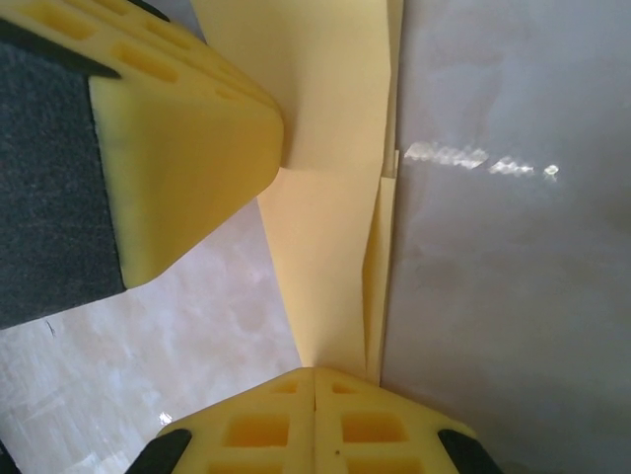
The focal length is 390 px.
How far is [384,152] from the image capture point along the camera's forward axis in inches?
2.80

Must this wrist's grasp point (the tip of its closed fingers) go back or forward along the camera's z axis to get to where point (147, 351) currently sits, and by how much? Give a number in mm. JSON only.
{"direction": "forward", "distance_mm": 50}

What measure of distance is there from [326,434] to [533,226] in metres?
0.047

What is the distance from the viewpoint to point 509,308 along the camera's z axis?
0.213ft

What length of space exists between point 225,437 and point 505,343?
50 mm

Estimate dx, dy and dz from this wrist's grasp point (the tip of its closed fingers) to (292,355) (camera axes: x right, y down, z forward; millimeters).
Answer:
(-7, -6, 4)

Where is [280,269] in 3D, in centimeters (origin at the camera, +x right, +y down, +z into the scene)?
(-0.8, 0.7, 9.2)

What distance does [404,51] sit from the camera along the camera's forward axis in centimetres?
6.8

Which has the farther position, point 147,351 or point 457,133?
point 147,351

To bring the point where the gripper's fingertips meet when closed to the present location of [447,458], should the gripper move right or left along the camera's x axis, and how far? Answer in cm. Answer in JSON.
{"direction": "right", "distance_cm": 1.8}

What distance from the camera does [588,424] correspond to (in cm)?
6.1

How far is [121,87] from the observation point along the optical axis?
44 millimetres

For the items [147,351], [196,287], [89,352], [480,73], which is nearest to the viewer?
[480,73]

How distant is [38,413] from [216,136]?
0.284 meters

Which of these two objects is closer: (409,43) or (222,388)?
(409,43)

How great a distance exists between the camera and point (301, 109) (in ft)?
0.259

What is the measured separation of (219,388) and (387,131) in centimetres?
9.2

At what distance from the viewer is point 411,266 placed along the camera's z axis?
74mm

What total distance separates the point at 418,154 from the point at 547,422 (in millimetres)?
50

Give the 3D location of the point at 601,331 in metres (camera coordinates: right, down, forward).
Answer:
(0.043, 0.013, 0.058)

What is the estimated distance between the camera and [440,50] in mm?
65

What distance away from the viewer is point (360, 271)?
7.9 cm

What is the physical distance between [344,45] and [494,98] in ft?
0.092

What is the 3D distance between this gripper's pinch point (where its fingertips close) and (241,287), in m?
0.033

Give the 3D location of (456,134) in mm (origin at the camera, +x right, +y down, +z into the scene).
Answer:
(24, -18, 65)

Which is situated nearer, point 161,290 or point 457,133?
point 457,133

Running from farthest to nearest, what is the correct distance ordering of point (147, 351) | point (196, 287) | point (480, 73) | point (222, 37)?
point (147, 351)
point (196, 287)
point (222, 37)
point (480, 73)
